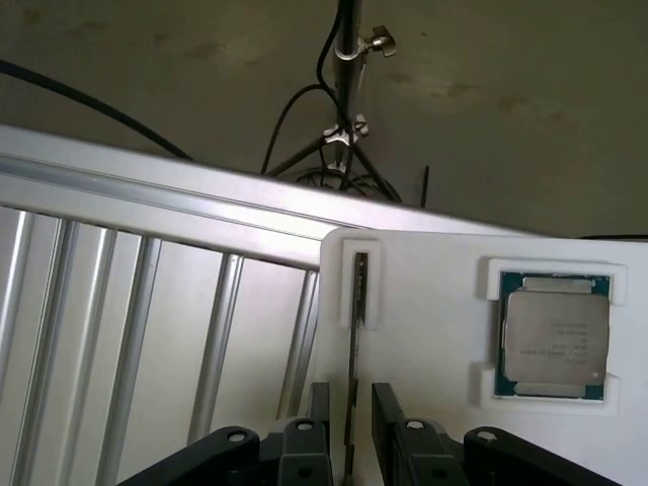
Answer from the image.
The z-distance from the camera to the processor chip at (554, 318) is 16 centimetres.
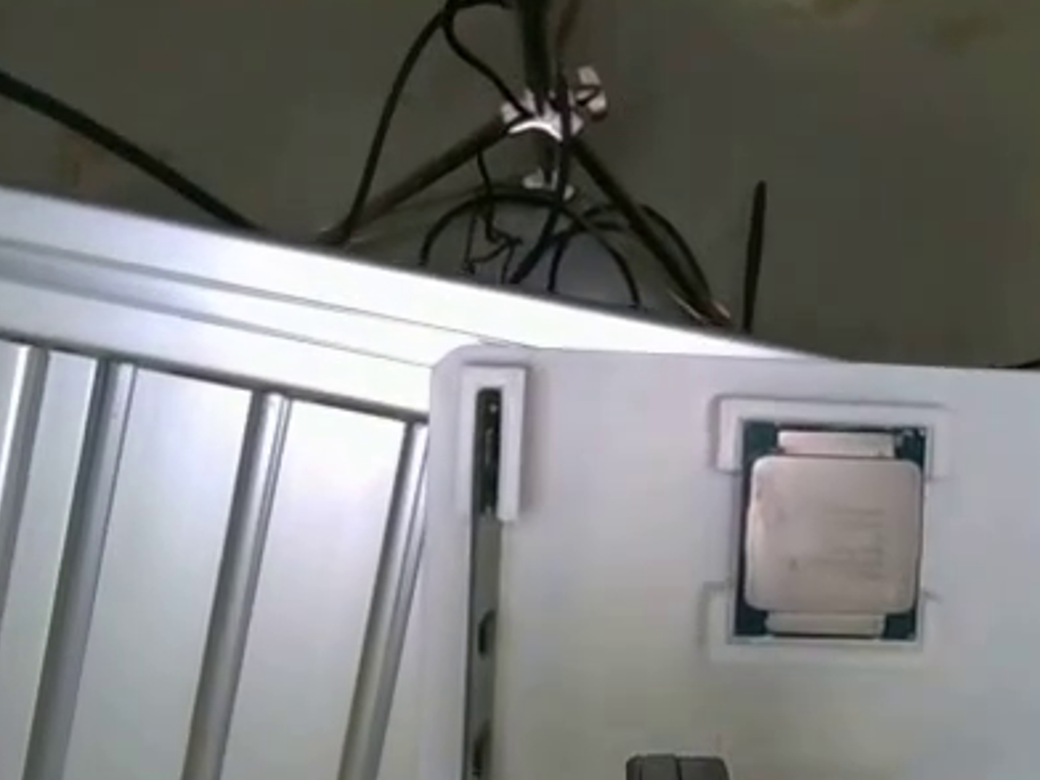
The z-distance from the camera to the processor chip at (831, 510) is 25 centimetres.
